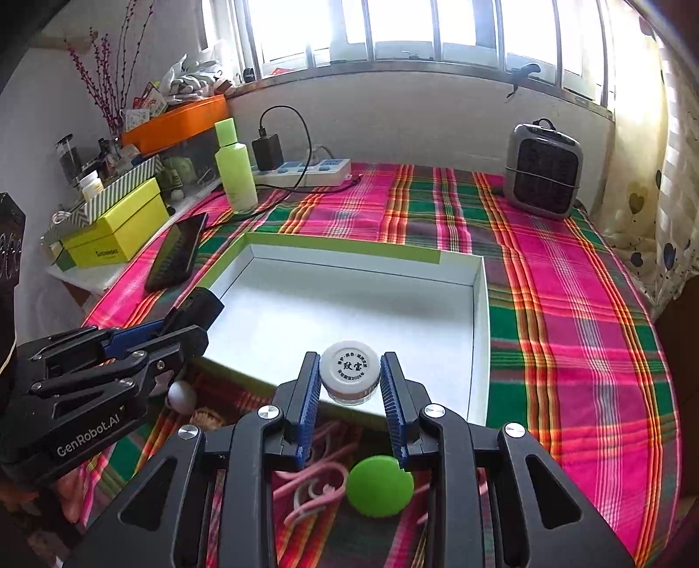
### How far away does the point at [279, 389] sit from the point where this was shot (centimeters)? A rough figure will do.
It's roughly 9 centimeters from the lens.

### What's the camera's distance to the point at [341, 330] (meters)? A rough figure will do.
Estimated at 0.21 meters.

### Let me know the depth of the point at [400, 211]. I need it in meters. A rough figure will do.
Roughly 0.34 meters.

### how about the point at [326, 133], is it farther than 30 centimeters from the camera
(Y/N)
Y

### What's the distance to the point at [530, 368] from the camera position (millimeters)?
It's about 164 millimeters away.

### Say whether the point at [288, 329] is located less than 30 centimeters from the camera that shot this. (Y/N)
Y

